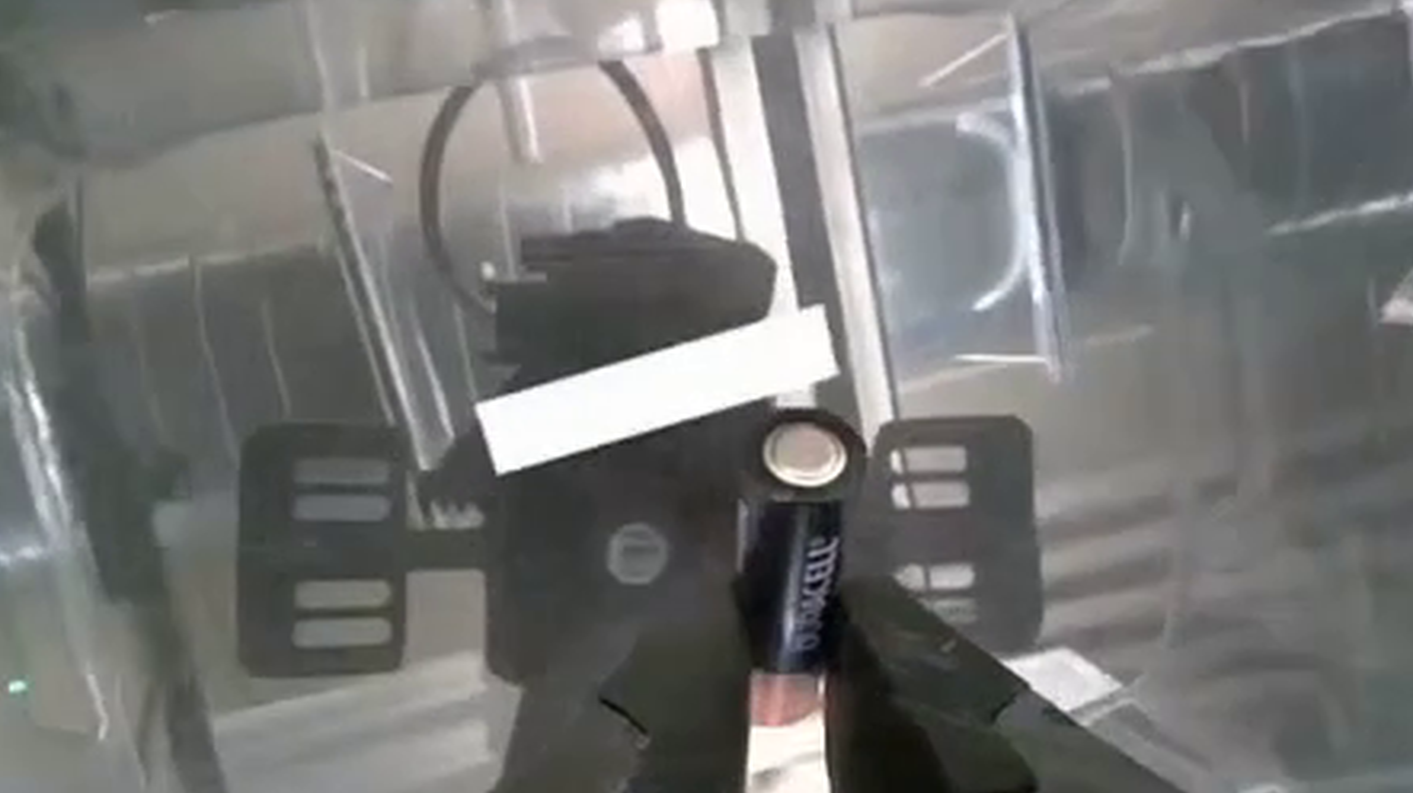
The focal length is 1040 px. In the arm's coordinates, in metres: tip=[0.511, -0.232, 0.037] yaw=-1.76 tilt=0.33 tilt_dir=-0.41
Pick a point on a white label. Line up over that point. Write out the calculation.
White label: pixel (656, 391)
Going straight down, the gripper lands at: (764, 614)
Gap right in the picture ≈ -0.011 m
Gap up in the picture ≈ 0.023 m
Picture right, in the arm's axes = (cos(yaw), sin(yaw)) = (cos(-1.76), sin(-1.76)) = (-0.188, -0.982)
Picture up, in the arm's axes = (-sin(yaw), cos(yaw)) = (0.982, -0.188)
Move = gap right × picture right + gap up × picture up = -0.011 × (-0.188, -0.982) + 0.023 × (0.982, -0.188) = (0.025, 0.006) m
Target = tip + move = (0.511, -0.232) + (0.025, 0.006) = (0.536, -0.226) m
Distance to move = √(0.025² + 0.006²) = 0.026 m
Lined up already (within 0.02 m)? 0.026 ≥ 0.02, so no
